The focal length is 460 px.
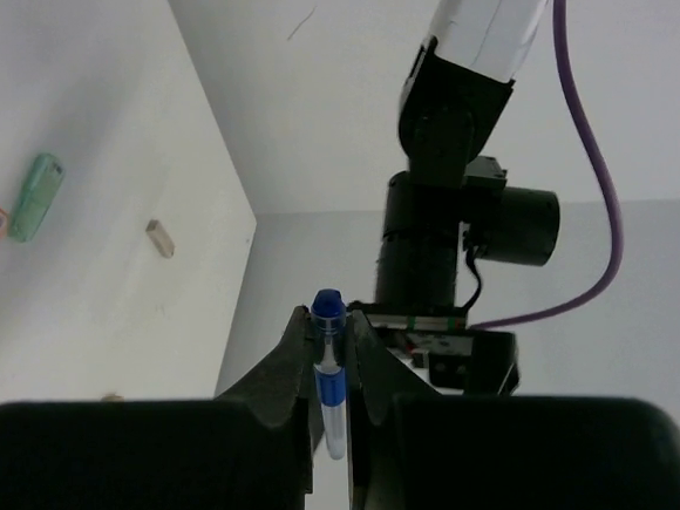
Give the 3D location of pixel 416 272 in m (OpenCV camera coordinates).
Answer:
(0.050, 0.012, 0.302)

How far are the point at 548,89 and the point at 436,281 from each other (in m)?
0.64

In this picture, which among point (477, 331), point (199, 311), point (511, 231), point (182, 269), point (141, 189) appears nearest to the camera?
point (477, 331)

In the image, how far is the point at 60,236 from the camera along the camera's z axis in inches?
16.90

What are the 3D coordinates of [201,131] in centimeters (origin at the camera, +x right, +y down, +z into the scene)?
(-21.9, -19.4, 72.7)

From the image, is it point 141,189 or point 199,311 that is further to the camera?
point 199,311

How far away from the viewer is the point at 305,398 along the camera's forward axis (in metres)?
0.09

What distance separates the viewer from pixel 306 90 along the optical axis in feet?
2.75

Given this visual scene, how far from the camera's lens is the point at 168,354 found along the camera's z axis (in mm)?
620

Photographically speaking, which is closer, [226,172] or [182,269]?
[182,269]

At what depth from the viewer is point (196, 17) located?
742 mm

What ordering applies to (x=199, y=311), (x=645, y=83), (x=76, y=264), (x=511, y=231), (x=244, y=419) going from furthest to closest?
(x=645, y=83) → (x=199, y=311) → (x=76, y=264) → (x=511, y=231) → (x=244, y=419)

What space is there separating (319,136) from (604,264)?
62.3cm

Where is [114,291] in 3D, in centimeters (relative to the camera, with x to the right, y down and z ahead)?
(-25.0, 4.0, 50.7)

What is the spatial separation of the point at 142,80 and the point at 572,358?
795 millimetres

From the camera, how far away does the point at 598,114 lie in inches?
32.46

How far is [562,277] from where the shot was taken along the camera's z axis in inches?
35.75

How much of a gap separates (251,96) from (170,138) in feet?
0.88

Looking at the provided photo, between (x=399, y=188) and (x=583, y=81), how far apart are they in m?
0.63

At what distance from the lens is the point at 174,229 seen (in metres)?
0.64

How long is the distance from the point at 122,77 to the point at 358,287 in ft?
1.90

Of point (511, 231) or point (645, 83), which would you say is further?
point (645, 83)

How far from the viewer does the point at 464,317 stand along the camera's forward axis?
0.27 meters
